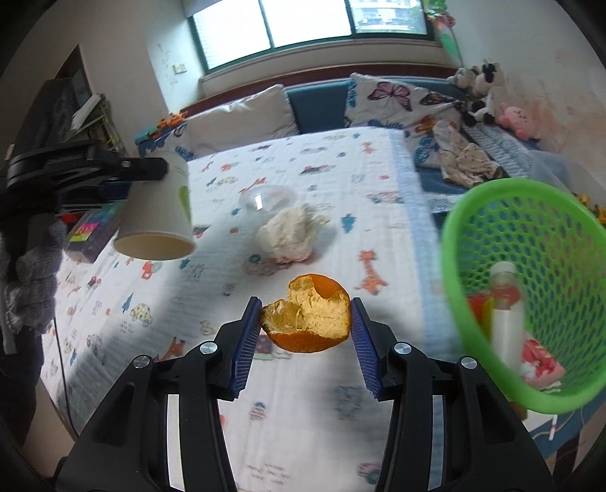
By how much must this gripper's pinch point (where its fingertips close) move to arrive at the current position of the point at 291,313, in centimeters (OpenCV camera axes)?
(-0.8, -0.2, -1.8)

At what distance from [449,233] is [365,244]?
0.287 ft

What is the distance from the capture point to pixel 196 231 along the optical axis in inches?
12.65

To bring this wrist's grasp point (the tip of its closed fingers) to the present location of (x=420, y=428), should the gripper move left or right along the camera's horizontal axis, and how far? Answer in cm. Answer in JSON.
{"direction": "right", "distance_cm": 2.8}

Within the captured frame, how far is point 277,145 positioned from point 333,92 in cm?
76.6

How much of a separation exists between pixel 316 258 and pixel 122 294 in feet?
0.946

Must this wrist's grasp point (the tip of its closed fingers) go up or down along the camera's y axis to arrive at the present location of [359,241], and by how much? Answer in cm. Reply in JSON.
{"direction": "up", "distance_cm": 4.0}

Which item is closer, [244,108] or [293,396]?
[293,396]

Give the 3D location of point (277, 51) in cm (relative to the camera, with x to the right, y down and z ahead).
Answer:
(-23.0, -160.5, 144.0)

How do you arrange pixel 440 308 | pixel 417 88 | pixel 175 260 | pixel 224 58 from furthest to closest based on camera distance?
pixel 224 58, pixel 417 88, pixel 175 260, pixel 440 308

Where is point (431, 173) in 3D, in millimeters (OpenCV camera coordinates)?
(511, -285, 818)

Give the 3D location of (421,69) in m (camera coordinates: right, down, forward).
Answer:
(0.729, -1.096, 1.019)

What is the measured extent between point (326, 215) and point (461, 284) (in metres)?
0.176

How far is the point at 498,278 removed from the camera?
22.7 centimetres

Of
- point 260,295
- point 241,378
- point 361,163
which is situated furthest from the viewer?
point 361,163

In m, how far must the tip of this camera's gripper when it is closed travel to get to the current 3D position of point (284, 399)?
0.081

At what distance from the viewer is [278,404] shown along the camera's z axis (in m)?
0.142

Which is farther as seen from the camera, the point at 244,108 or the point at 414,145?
the point at 244,108

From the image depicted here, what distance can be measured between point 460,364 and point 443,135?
3.472 feet

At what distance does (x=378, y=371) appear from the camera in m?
0.068

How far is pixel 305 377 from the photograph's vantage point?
0.506 ft

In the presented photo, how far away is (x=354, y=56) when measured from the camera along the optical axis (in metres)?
1.322

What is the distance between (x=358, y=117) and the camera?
975 mm

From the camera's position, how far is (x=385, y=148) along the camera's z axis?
0.385 m

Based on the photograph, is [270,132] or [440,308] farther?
[270,132]

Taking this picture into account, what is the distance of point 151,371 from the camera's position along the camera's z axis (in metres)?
0.057
